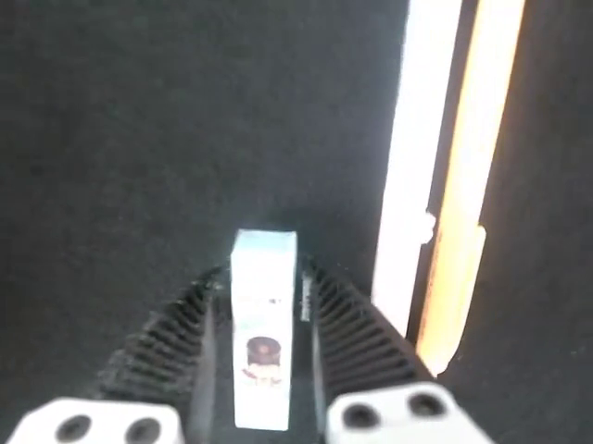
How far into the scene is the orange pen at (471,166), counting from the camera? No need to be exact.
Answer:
Approx. 5 in.
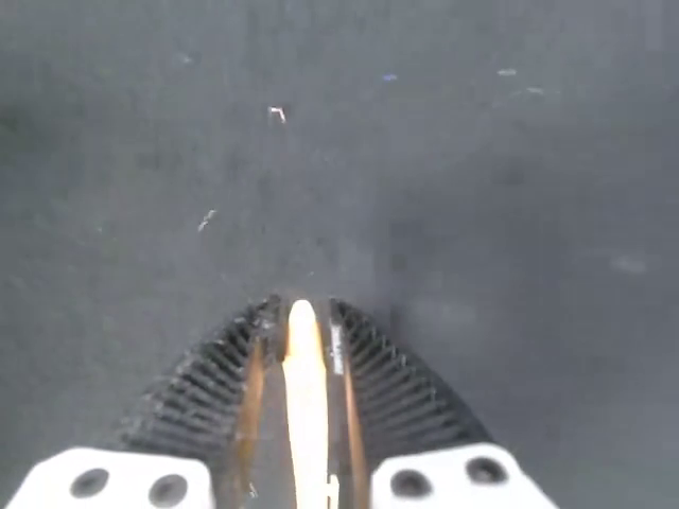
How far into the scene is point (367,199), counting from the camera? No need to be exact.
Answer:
Approx. 6 in.
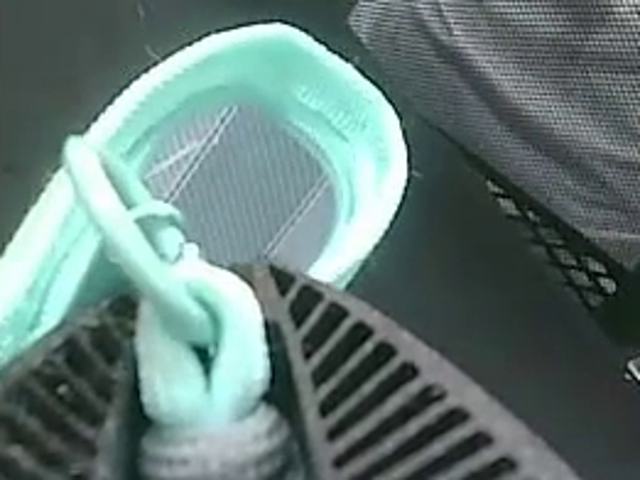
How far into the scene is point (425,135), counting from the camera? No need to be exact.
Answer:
Approx. 22 in.
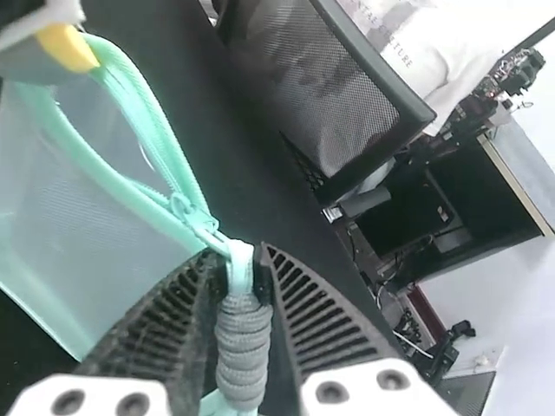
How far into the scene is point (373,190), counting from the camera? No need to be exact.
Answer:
Approx. 35 in.
